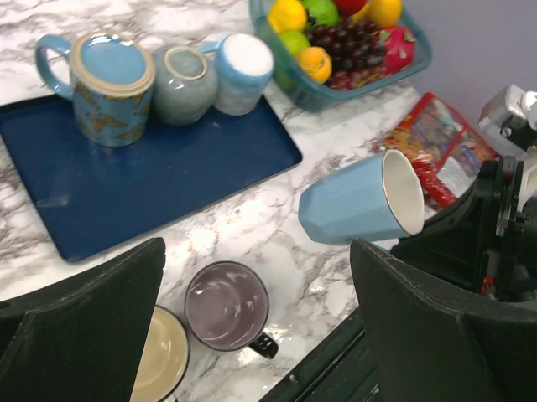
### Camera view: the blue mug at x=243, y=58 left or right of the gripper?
Left, judging by the image.

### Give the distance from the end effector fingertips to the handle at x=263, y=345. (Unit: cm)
It measures 23 cm.

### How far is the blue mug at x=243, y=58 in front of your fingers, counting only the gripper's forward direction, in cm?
36 cm in the pointing direction.

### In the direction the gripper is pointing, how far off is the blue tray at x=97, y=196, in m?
Approx. 0.18 m.

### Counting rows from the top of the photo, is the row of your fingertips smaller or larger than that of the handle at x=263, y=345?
The row number is smaller for the fingertips.

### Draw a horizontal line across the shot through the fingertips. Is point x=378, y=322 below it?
Yes.

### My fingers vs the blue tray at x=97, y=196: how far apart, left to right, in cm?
Roughly 21 cm to the left for the blue tray at x=97, y=196.

